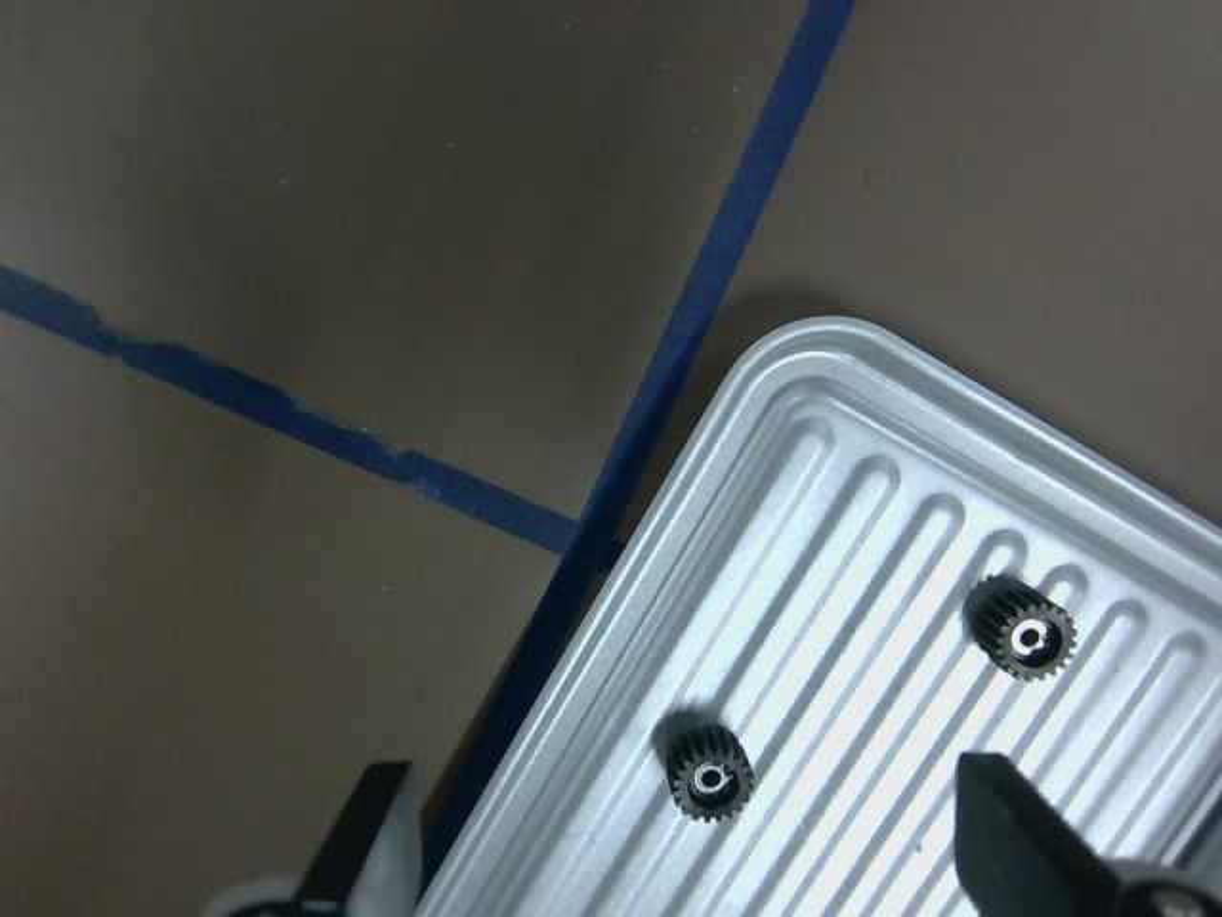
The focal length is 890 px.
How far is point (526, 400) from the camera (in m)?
0.219
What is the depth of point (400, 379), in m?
0.217
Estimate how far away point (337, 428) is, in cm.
21.8
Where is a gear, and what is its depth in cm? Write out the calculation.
Pixel: (711, 774)
Endpoints: (694, 728), (724, 819)
Size in the image = √((724 - 694)² + (819 - 728)²) = 96 px
Actual size ≈ 2.3 cm
Distance = focal length × actual size / size in the image = 890 × 2.3 / 96 = 21.3 cm
